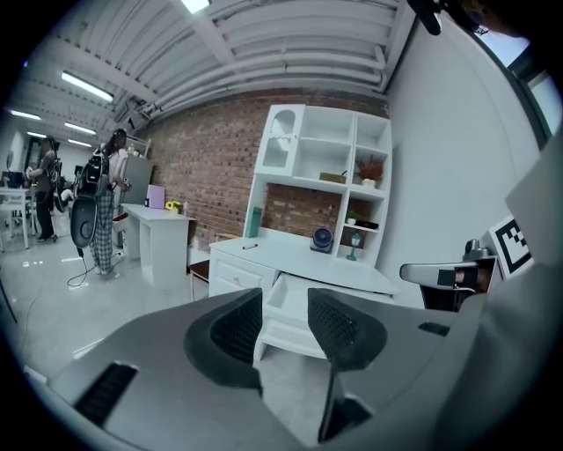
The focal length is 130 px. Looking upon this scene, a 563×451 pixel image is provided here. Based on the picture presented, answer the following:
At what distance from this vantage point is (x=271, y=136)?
3.066 ft

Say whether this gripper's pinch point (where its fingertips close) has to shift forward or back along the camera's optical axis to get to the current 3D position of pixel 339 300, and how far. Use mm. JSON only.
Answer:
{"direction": "back", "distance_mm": 43}

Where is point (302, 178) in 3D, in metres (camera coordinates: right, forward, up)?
(0.131, 0.903, 0.311)

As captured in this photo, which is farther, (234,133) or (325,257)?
(234,133)

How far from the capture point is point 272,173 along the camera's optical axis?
935 mm

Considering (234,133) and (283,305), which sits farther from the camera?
(234,133)

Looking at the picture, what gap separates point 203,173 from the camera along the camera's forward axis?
1.45 meters

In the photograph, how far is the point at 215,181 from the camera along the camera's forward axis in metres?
1.41

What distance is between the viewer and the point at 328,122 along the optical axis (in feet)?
3.26

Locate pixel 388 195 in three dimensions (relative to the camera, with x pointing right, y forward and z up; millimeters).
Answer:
(725, 770, 183)

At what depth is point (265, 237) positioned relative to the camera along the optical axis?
3.862ft

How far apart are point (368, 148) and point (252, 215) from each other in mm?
1003

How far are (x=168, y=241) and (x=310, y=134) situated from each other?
181.6 centimetres

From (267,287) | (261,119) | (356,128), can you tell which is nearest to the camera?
(267,287)

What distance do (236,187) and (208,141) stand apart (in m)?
0.82

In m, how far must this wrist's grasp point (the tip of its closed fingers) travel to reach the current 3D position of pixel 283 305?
0.51

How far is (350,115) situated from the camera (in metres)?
0.84

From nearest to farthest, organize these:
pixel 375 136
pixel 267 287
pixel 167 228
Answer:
1. pixel 267 287
2. pixel 375 136
3. pixel 167 228

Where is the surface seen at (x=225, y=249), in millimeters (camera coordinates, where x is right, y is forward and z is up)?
(-306, 661, -144)

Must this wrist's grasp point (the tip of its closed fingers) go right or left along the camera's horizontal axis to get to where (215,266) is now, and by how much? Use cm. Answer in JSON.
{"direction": "left", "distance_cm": 38.7}

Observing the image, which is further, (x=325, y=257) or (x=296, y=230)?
(x=296, y=230)

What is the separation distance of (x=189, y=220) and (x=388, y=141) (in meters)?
2.23

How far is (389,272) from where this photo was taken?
80.7 cm

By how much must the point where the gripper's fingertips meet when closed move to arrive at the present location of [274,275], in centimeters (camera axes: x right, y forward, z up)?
(-5.2, 48.0, -19.2)

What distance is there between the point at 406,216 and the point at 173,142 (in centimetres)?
306.5

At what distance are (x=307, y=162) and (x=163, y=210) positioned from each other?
1.89 m

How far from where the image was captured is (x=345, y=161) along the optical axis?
3.374 ft
